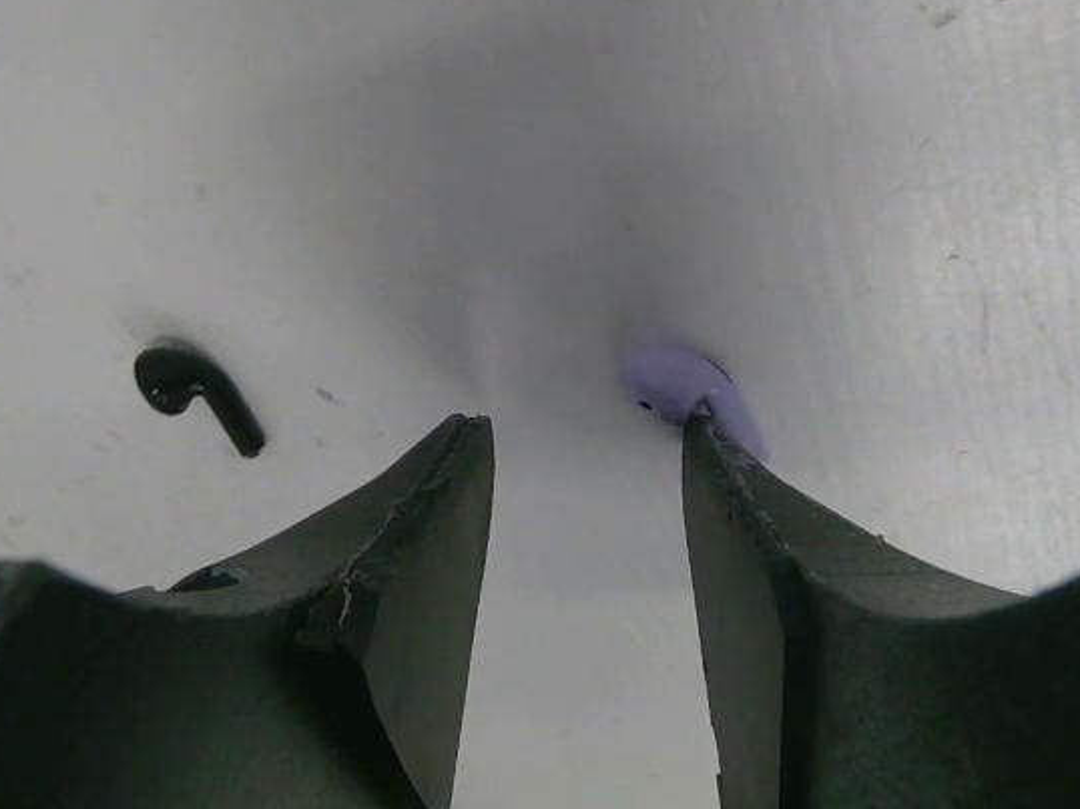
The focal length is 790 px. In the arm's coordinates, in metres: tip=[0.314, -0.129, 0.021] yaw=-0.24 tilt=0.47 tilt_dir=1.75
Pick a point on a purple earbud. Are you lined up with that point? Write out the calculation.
Purple earbud: pixel (673, 382)
Going straight down, the gripper lands at: (590, 412)
Gap right in the image ≈ 0.015 m
Gap up in the image ≈ 0.010 m
Image right, in the arm's axes = (cos(yaw), sin(yaw)) = (cos(-0.24), sin(-0.24)) = (0.971, -0.238)
Image up, in the arm's axes = (-sin(yaw), cos(yaw)) = (0.238, 0.971)
Move = gap right · image right + gap up · image up = 0.015 · (0.971, -0.238) + 0.010 · (0.238, 0.971) = (0.017, 0.006) m
New position = tip + move = (0.314, -0.129) + (0.017, 0.006) = (0.331, -0.123) m
Distance to move = √(0.017² + 0.006²) = 0.018 m
Lined up (within 0.02 m)? 0.018 < 0.02, so yes
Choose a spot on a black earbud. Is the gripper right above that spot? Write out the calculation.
Black earbud: pixel (173, 376)
Going straight down, the gripper lands at: (590, 412)
Gap right in the image ≈ -0.092 m
Gap up in the image ≈ 0.000 m
Image right, in the arm's axes = (cos(yaw), sin(yaw)) = (cos(-0.24), sin(-0.24)) = (0.971, -0.238)
Image up, in the arm's axes = (-sin(yaw), cos(yaw)) = (0.238, 0.971)
Move = gap right · image right + gap up · image up = -0.092 · (0.971, -0.238) + 0.000 · (0.238, 0.971) = (-0.089, 0.022) m
New position = tip + move = (0.314, -0.129) + (-0.089, 0.022) = (0.225, -0.107) m
Distance to move = √((-0.089)² + 0.022²) = 0.092 m
Lined up (within 0.02 m)? 0.092 ≥ 0.02, so no
